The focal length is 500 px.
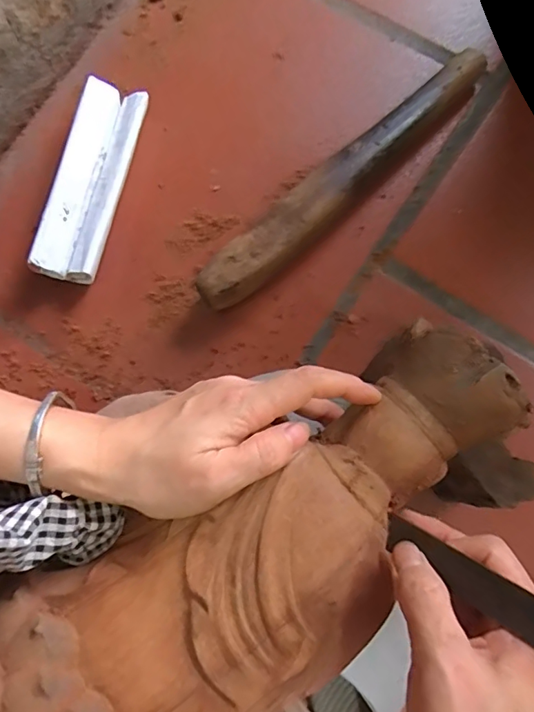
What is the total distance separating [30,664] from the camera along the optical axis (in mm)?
247

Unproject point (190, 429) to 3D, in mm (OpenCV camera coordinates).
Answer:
(-39, 37, 256)

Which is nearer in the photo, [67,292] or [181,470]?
[181,470]

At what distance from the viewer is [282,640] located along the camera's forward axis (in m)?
0.261

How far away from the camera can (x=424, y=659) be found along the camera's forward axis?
20.0 centimetres

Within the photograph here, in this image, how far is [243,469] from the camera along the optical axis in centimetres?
24.6

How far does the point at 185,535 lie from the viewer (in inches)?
10.47

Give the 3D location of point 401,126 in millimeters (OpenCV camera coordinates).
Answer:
(140, -239, 523)

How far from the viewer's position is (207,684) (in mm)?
257

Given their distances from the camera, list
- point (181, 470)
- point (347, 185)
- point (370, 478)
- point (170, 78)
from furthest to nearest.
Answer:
point (170, 78) > point (347, 185) > point (370, 478) > point (181, 470)

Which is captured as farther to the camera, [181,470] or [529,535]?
[529,535]

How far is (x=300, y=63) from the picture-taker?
588mm

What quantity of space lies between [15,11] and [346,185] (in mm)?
371

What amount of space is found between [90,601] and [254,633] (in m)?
0.090

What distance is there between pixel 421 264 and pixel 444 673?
41.7cm

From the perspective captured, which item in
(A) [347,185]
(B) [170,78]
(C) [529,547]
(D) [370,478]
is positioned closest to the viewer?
(D) [370,478]

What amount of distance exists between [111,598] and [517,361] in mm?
416

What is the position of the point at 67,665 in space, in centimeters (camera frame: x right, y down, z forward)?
(-10.1, 15.7, 25.5)

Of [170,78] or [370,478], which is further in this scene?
[170,78]

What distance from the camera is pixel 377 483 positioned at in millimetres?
273

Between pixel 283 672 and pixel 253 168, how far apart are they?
0.478 meters

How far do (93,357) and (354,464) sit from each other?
1.070 ft

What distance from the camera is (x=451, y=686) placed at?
19.2cm
